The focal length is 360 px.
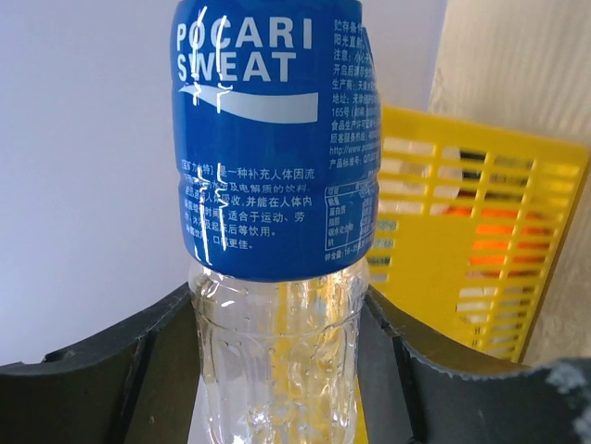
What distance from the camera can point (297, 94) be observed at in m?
0.081

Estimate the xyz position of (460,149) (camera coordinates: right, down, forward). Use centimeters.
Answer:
(12.8, -5.7, 27.8)

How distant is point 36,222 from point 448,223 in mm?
602

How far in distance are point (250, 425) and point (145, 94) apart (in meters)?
0.526

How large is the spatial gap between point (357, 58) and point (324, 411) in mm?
112

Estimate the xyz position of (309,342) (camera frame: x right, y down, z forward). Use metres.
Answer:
(0.004, 0.036, 0.108)

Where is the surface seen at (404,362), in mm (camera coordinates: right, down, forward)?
(23, 29, 74)

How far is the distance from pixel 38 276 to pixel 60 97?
296 mm

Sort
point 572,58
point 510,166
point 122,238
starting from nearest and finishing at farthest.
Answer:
point 510,166 → point 572,58 → point 122,238

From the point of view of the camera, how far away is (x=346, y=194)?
9.3 cm

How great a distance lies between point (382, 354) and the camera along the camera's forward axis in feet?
0.297

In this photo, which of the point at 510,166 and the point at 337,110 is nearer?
the point at 337,110

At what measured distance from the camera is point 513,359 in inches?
14.95

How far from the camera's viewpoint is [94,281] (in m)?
0.616

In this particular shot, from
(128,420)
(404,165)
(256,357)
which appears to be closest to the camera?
(128,420)

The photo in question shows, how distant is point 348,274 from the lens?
0.350ft

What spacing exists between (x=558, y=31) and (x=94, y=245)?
0.680 m

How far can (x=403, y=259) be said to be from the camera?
294mm

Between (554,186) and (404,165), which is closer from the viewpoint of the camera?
(404,165)

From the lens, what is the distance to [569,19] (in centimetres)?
34.2

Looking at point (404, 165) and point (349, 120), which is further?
point (404, 165)

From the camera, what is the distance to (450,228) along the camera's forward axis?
297 mm

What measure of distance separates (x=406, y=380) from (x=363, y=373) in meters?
0.047
